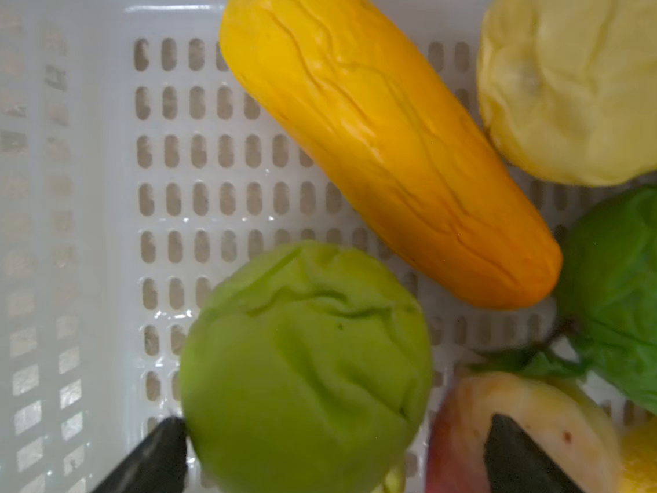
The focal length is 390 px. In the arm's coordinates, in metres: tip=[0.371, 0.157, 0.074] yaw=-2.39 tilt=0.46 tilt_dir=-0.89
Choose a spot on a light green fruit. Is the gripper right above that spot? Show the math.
Light green fruit: pixel (304, 379)
Going straight down, the gripper lands at: (332, 445)
Gap right in the picture ≈ -0.007 m
Gap up in the picture ≈ 0.019 m
Picture right, in the arm's axes = (cos(yaw), sin(yaw)) = (cos(-2.39), sin(-2.39)) = (-0.731, -0.683)
Picture up, in the arm's axes = (-sin(yaw), cos(yaw)) = (0.683, -0.731)
Move = gap right × picture right + gap up × picture up = -0.007 × (-0.731, -0.683) + 0.019 × (0.683, -0.731) = (0.018, -0.009) m
Goal = tip + move = (0.371, 0.157) + (0.018, -0.009) = (0.389, 0.148) m
Distance to move = √(0.018² + (-0.009)²) = 0.02012 m
Lined up (within 0.02 m)? 0.02012 ≥ 0.02, so no
